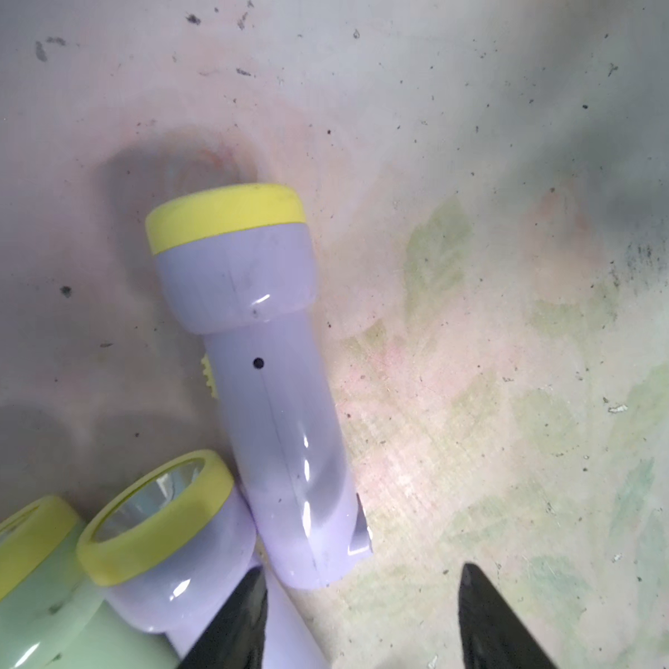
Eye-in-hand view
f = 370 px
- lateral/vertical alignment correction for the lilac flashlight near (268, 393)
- Left 2.8 cm; up 2.9 cm
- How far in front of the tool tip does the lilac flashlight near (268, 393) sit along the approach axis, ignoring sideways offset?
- 3.2 cm
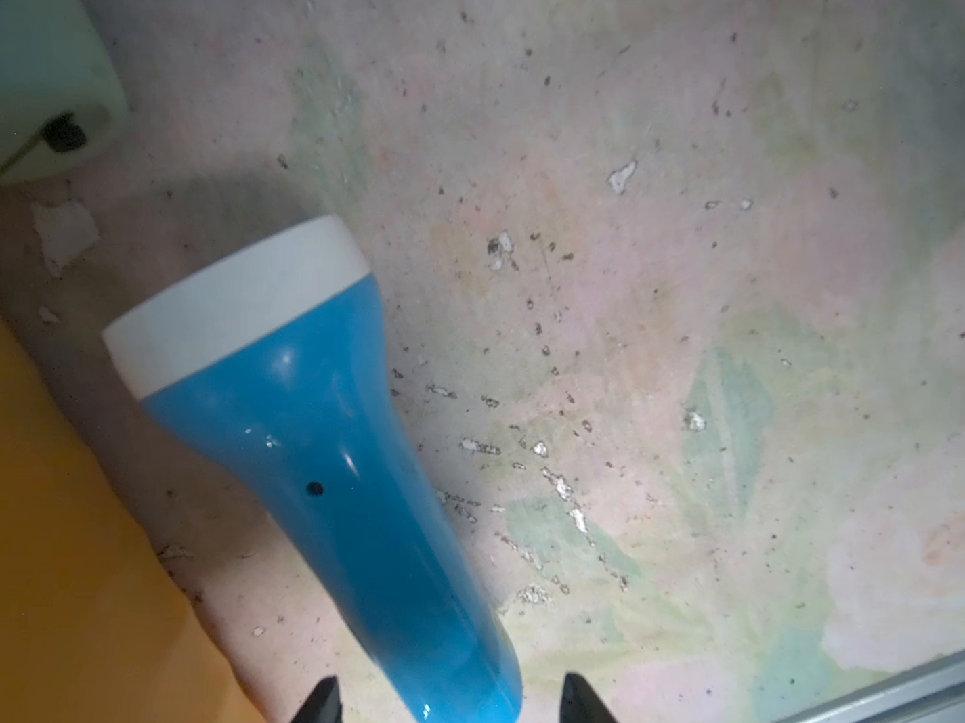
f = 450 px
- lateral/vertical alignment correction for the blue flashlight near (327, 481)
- Left 2.2 cm; up 4.2 cm
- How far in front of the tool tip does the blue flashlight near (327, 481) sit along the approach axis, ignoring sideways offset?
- 0.6 cm
